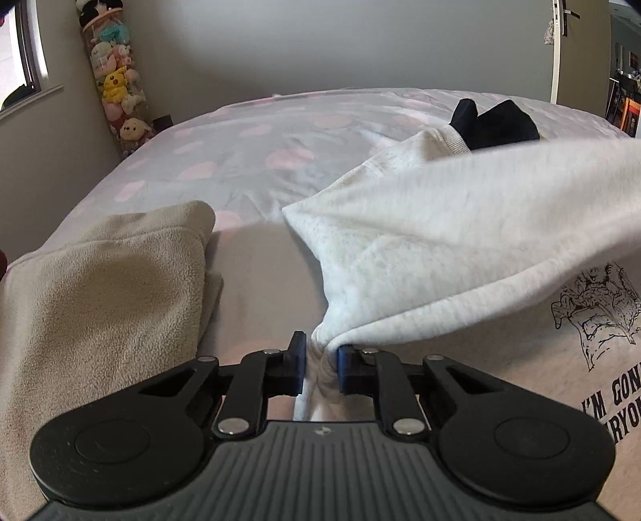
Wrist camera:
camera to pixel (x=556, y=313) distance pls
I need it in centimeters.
16

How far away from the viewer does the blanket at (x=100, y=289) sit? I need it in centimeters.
16

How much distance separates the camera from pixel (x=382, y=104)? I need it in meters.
0.59

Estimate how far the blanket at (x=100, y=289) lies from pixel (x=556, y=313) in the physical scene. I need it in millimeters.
316

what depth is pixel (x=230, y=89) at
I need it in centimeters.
139

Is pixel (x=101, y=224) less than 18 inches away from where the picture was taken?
yes

